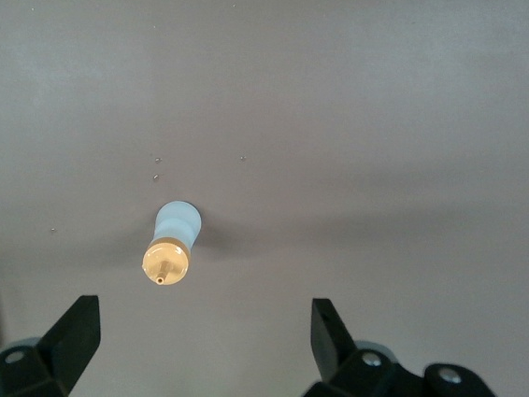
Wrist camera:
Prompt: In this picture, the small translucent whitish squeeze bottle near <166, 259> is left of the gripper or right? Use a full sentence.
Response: With respect to the fingers, the small translucent whitish squeeze bottle near <166, 259> is located on the left.

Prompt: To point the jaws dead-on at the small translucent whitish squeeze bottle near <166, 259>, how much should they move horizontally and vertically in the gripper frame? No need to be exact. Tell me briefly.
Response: Move 6 cm left and 7 cm down.

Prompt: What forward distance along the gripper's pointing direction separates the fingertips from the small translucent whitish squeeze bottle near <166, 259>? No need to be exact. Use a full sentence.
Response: For the fingertips to be even with the small translucent whitish squeeze bottle near <166, 259>, the arm must advance 24 cm.

